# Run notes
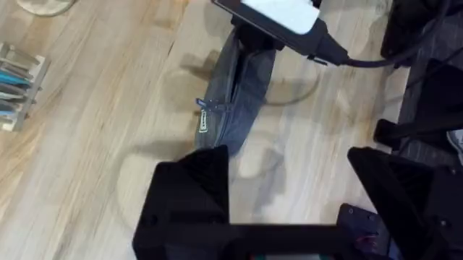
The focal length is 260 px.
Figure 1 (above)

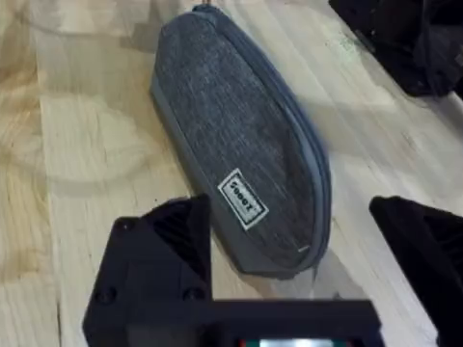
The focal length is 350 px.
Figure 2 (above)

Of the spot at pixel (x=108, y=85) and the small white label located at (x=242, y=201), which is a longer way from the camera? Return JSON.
{"value": "spot at pixel (x=108, y=85)"}

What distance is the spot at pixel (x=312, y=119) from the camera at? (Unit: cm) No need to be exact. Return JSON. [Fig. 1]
{"value_cm": 49}

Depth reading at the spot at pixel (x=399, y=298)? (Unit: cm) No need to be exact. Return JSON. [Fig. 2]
{"value_cm": 26}

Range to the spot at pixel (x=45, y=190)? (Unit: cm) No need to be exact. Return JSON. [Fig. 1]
{"value_cm": 41}

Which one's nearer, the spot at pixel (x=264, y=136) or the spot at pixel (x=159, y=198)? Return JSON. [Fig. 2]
{"value": "spot at pixel (x=264, y=136)"}

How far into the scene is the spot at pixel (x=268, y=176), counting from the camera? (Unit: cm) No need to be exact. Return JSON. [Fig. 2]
{"value_cm": 22}

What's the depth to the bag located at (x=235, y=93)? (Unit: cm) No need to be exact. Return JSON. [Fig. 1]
{"value_cm": 37}

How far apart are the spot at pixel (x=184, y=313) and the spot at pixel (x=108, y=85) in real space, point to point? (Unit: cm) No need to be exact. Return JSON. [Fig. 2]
{"value_cm": 28}

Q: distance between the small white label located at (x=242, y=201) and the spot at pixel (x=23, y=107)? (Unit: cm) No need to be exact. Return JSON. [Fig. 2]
{"value_cm": 21}

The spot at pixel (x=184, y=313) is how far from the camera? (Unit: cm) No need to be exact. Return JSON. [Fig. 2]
{"value_cm": 9}

